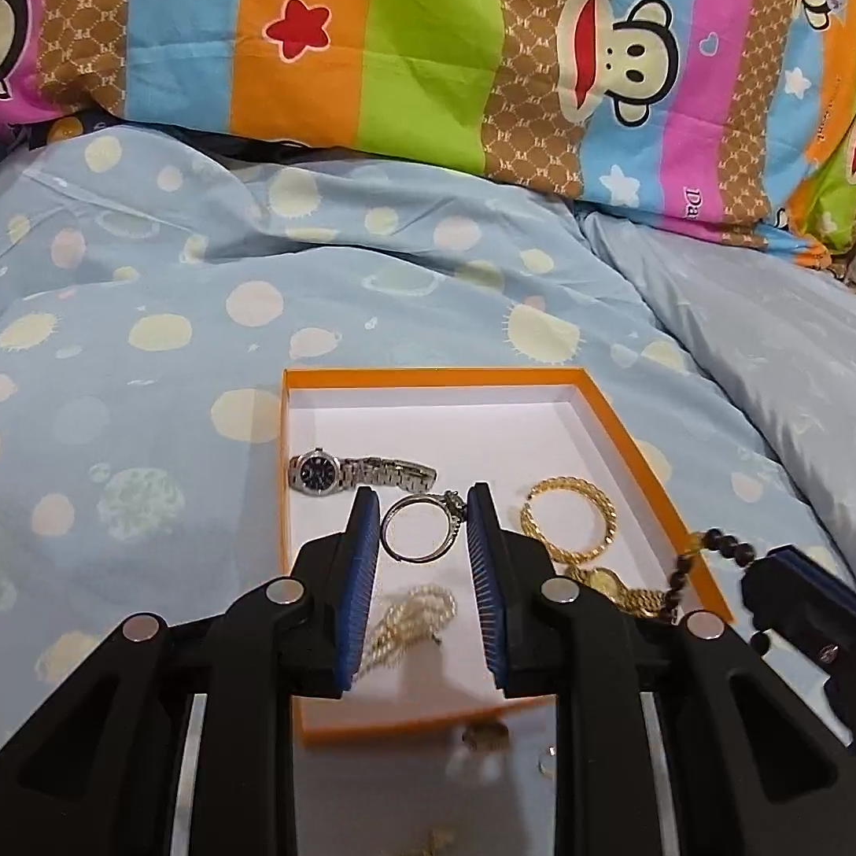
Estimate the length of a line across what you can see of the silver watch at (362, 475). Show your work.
Actual size ≈ 8.0 cm
Edge pixels: (288, 469), (435, 482)
Size in the image = √((435 - 288)² + (482 - 469)²) = 148 px
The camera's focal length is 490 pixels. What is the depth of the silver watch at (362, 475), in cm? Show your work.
Depth = focal length · actual size / size in the image = 490 · 8.0 / 148 = 26.5 cm
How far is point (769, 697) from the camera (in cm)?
4.3
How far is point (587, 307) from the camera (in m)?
0.43
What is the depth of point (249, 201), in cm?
43.9
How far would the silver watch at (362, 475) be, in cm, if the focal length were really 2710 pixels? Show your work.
Depth = focal length · actual size / size in the image = 2710 · 8.0 / 148 = 146.5 cm
